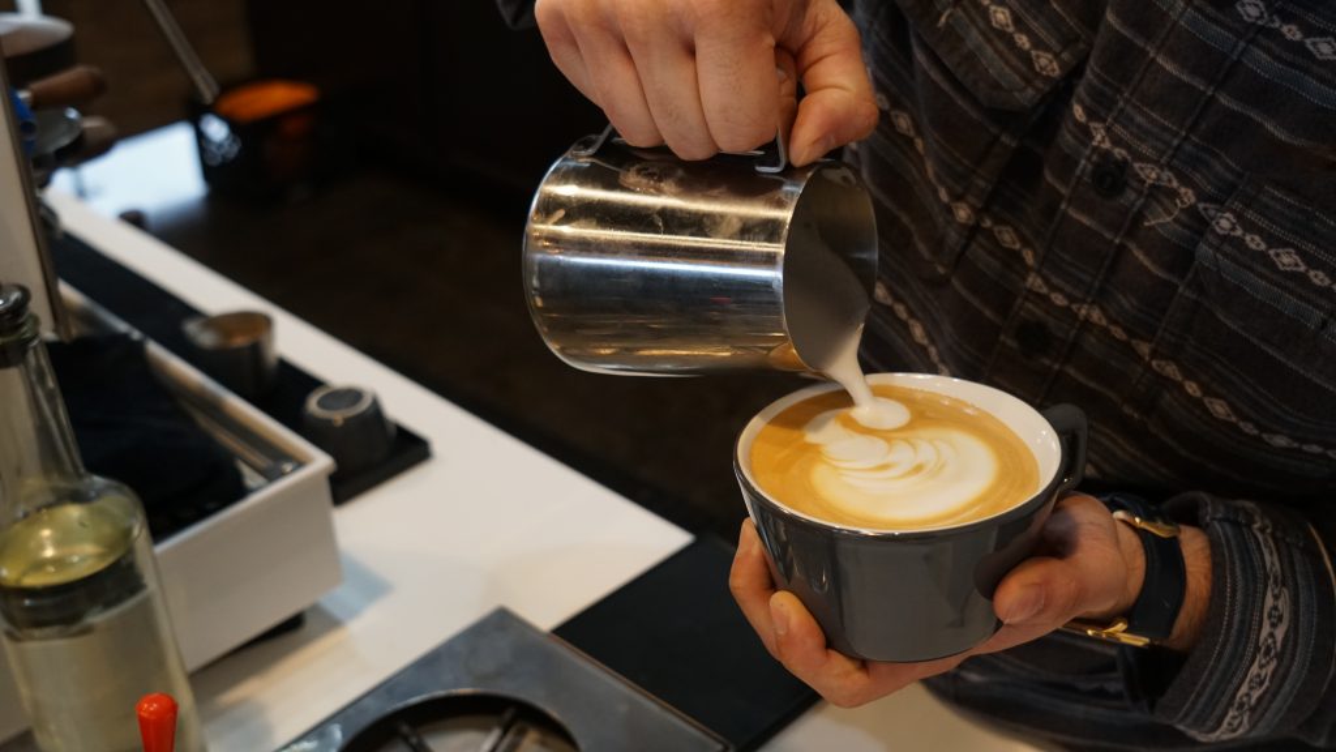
Q1. Judging by the image, how wide do you think the watch is? Reply in plain English.
A1. The watch is approximately 4.6 cm in width.

Q2. I'm about to grab the ceramic cup at (912, 564). How wide is it? Reply in plain English.
A2. To grasp the ceramic cup at (912, 564), the gripper must open about 10.3 cm.

Q3. How far away does the watch sit from the point where this was shot? Reply in plain English.
A3. The image puts the watch at a depth of 73.7 cm.

